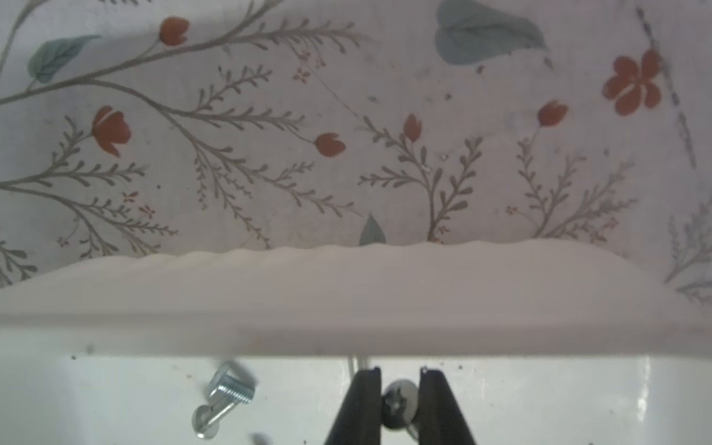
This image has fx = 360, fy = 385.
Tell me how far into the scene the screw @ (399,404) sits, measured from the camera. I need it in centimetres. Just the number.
9.9
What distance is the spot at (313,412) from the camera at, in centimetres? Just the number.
14.5
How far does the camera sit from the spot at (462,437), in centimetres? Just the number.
7.3
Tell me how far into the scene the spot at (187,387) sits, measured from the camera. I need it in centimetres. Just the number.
15.6
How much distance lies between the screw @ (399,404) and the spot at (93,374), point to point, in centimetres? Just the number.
13.4
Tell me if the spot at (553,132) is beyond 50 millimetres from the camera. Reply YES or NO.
YES
